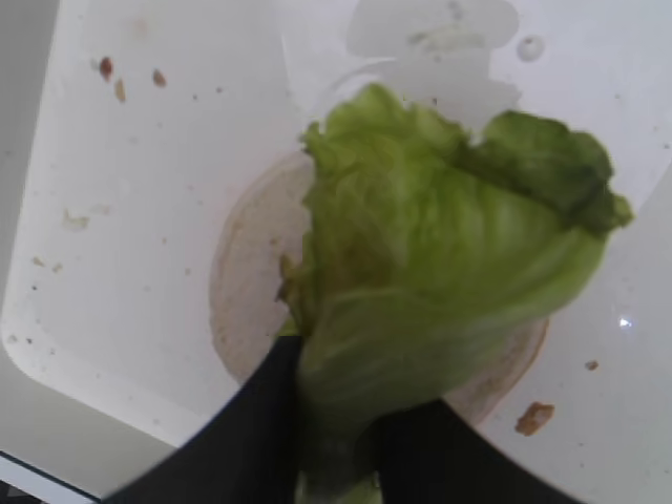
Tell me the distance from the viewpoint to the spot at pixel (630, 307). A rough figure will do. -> 14 centimetres
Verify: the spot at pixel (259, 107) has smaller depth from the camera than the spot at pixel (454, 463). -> nope
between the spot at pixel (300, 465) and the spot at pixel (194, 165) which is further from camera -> the spot at pixel (194, 165)
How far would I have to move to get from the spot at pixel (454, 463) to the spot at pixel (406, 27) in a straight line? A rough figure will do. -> 10 centimetres
